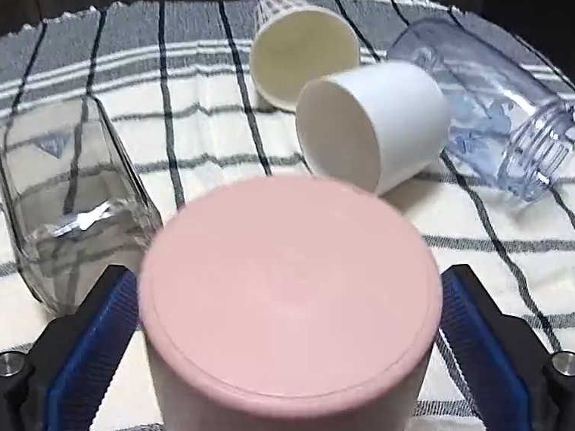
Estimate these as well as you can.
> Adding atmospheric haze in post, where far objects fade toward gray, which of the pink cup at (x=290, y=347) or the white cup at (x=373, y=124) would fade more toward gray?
The white cup.
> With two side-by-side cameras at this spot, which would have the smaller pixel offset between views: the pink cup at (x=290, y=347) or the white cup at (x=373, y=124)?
The white cup.
